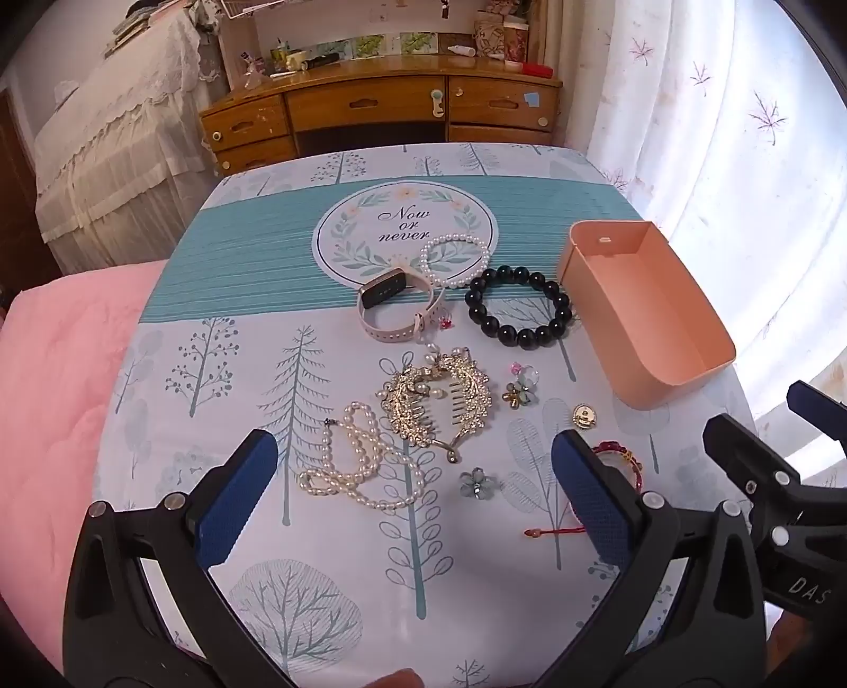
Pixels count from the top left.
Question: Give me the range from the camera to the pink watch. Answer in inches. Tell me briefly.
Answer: From the lens, the pink watch is about 10.8 inches away.

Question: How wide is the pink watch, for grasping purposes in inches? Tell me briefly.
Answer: From the image, the width of the pink watch is estimated at 2.4 inches.

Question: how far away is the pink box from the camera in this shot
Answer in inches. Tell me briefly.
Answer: Measured from the camera, the pink box is 9.7 inches away.

